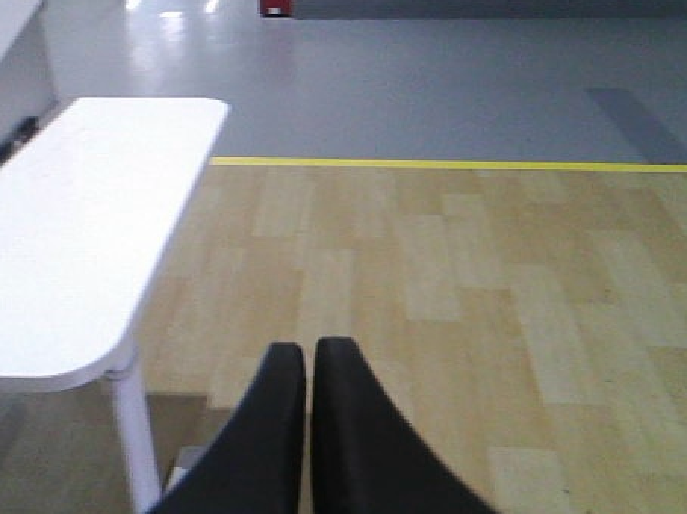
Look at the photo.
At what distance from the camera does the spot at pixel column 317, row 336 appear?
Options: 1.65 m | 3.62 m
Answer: 1.65 m
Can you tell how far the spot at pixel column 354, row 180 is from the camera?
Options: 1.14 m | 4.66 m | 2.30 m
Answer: 2.30 m
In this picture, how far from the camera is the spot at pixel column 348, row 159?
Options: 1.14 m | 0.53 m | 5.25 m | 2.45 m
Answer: 2.45 m
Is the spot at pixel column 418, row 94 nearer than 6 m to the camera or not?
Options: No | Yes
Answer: Yes
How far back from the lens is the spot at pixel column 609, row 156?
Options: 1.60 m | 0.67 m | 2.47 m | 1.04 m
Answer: 2.47 m
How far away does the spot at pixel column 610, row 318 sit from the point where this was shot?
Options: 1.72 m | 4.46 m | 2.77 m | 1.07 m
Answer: 1.72 m
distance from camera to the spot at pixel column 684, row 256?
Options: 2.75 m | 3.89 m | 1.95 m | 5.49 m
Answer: 1.95 m
